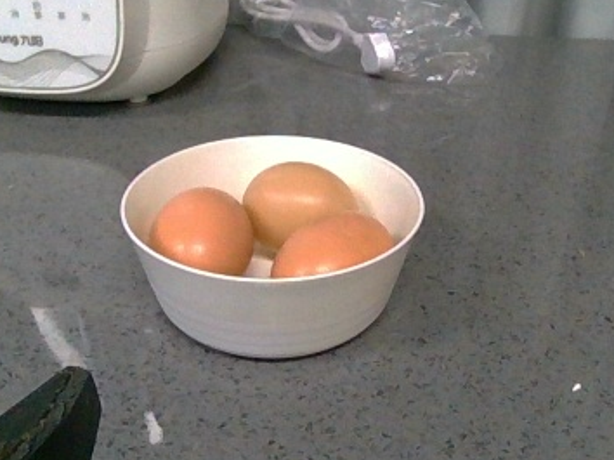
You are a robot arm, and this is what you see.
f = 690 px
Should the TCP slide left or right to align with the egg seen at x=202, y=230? My answer: left.
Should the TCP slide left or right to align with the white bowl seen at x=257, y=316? My answer: left.
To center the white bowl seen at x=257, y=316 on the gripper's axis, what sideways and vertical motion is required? Move the gripper 27 millimetres left and 75 millimetres down.
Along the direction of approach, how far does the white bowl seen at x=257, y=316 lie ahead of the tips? Estimated 117 millimetres.
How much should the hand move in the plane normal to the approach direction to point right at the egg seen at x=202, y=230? The sideways and vertical offset from the gripper's axis to the egg seen at x=202, y=230 is 50 millimetres left and 63 millimetres down.
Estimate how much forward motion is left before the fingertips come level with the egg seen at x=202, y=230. 157 millimetres ahead.
